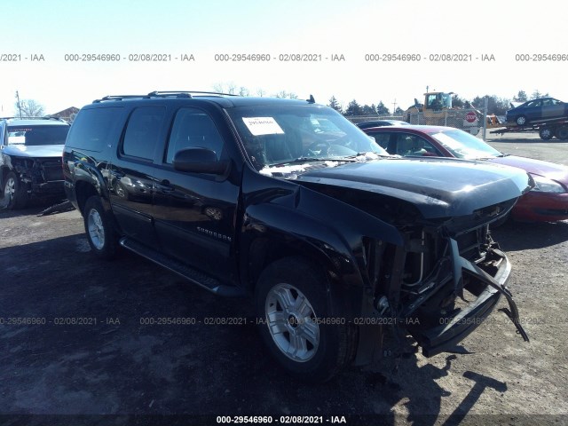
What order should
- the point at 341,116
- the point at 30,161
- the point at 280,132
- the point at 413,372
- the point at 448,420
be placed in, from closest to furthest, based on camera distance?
the point at 448,420
the point at 413,372
the point at 280,132
the point at 341,116
the point at 30,161

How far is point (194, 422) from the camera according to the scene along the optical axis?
2.61 metres

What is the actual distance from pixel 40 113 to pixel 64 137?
189ft

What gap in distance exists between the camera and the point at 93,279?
16.4 feet

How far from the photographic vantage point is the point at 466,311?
8.95ft

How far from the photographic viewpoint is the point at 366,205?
261 cm

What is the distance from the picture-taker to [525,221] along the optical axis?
6.12m

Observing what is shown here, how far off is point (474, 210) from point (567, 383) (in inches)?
60.0

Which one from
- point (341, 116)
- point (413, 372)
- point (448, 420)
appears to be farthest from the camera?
point (341, 116)

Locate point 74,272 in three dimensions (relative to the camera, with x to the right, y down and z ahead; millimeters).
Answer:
(-2660, 751, 5262)

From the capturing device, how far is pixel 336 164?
3426 millimetres

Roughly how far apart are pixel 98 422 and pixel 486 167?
3.28 meters

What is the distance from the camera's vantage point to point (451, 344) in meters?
2.58

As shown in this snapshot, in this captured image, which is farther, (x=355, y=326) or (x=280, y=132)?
(x=280, y=132)

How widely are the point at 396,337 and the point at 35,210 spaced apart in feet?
30.0

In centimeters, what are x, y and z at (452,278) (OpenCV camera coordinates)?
(106, 41, 260)

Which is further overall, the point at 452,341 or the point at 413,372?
the point at 413,372

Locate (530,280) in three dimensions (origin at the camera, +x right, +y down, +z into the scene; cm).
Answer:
(272, 74, 457)

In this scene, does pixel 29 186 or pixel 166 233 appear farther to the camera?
pixel 29 186

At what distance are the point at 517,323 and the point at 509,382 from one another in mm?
420

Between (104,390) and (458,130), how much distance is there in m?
6.72

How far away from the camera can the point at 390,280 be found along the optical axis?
2.55 m

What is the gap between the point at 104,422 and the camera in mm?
2625
